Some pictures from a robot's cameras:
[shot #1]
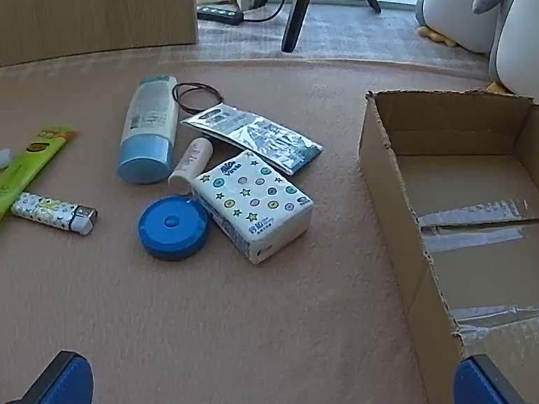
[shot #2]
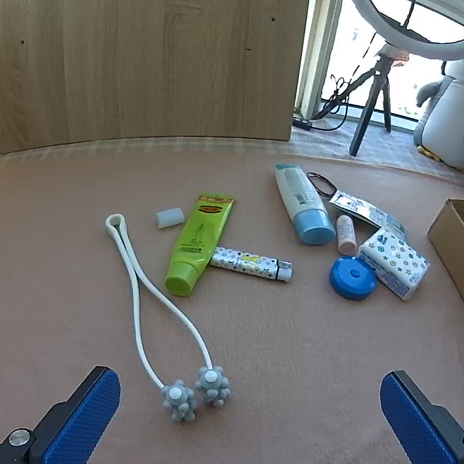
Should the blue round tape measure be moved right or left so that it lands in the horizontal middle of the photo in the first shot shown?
right
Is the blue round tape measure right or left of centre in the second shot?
right
